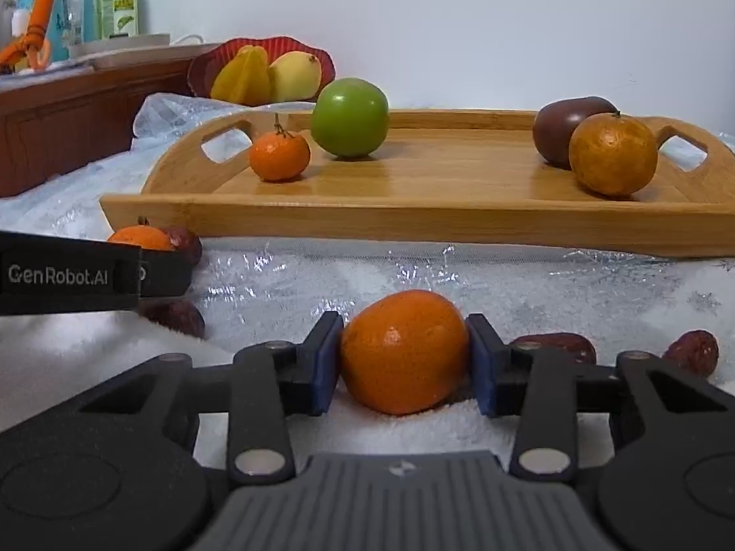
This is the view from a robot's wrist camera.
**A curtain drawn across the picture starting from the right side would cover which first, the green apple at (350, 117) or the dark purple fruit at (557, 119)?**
the dark purple fruit

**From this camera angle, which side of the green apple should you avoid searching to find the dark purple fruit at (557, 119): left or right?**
left

